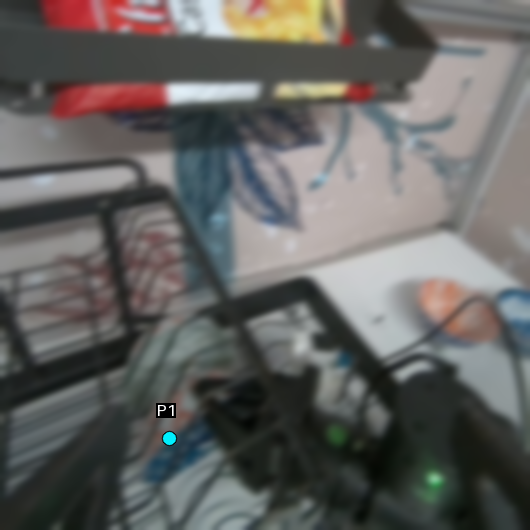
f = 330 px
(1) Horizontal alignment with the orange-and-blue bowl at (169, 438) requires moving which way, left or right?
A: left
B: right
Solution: A
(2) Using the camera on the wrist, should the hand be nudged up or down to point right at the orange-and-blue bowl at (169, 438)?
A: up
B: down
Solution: B
